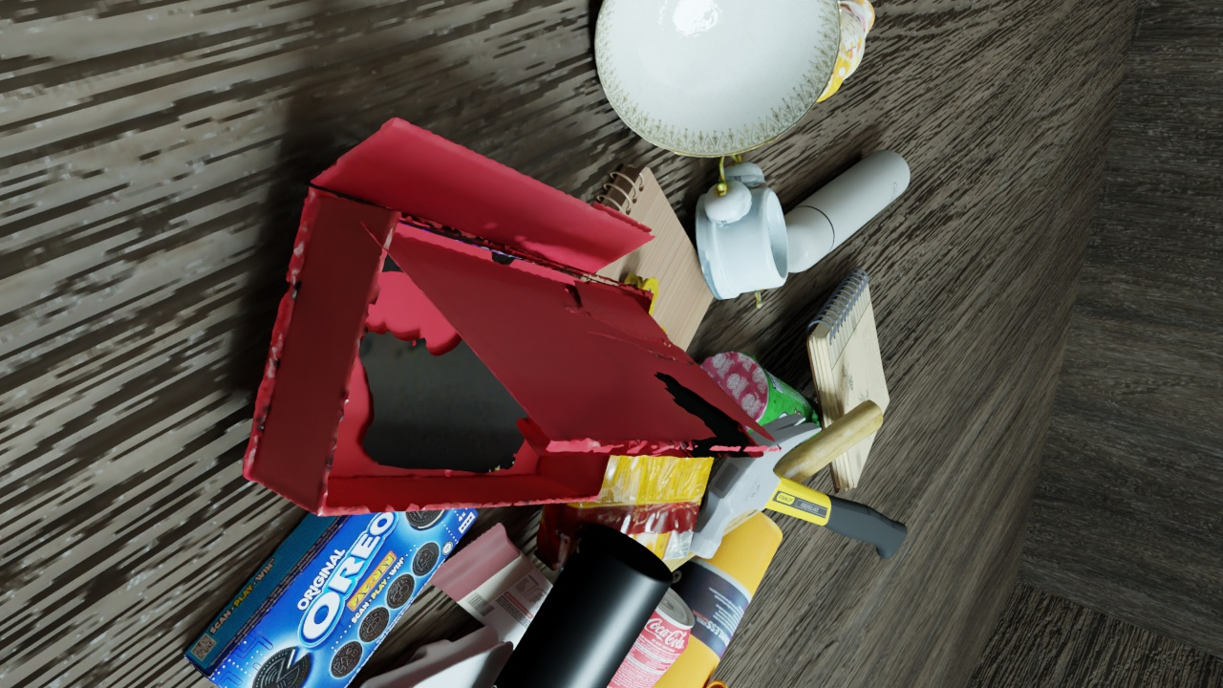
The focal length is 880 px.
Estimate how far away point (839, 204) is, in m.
0.806
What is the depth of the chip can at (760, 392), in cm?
80.0
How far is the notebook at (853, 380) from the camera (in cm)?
89.1
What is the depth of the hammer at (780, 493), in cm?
75.9
